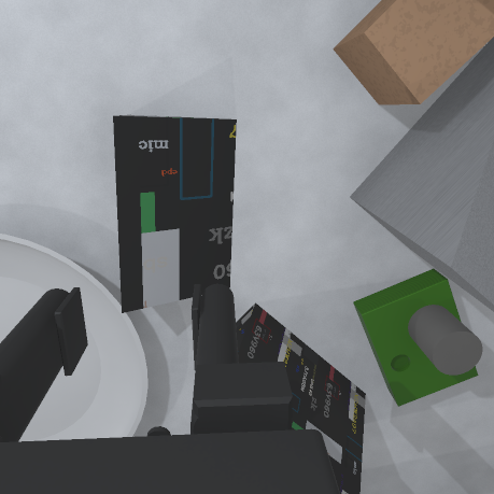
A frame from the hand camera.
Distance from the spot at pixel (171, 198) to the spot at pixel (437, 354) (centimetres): 19.2
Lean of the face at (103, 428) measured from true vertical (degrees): 69
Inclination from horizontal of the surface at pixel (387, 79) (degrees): 90
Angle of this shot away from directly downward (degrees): 19
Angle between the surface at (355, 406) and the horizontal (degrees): 62
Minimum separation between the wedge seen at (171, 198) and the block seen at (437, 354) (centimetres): 9.2
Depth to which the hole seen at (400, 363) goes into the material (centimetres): 0.4
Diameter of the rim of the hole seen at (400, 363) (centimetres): 1.5
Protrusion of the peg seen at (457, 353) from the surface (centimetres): 3.6
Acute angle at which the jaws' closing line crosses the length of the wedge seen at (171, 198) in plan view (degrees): 87
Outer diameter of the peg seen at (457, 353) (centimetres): 3.2
